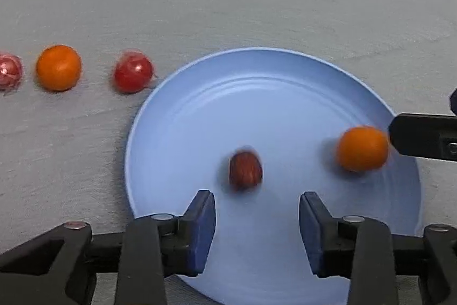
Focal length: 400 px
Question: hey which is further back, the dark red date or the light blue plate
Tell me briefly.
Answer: The light blue plate, it's more distant.

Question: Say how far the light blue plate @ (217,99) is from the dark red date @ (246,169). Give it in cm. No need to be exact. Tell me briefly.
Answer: Roughly 7 centimeters.

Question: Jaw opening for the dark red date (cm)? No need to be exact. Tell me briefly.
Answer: 2 centimeters

